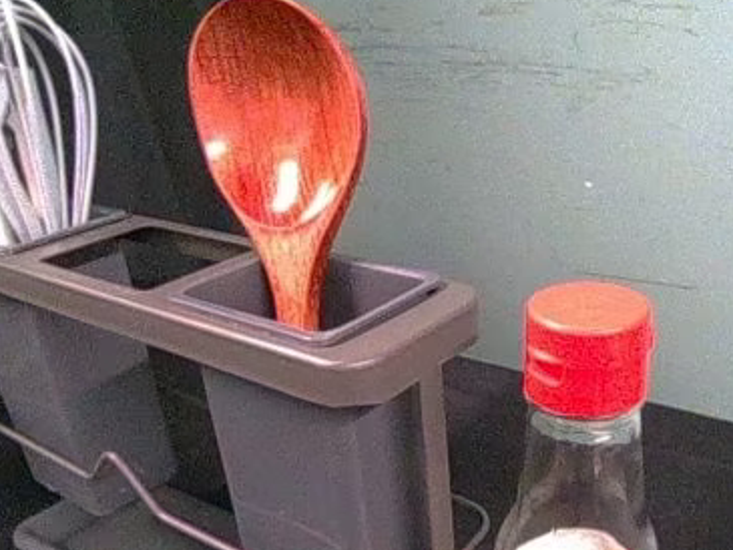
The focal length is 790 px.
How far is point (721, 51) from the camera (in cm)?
62.6
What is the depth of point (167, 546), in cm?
36.6
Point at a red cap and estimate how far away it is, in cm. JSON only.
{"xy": [587, 366], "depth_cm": 17.4}
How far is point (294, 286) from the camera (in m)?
0.239
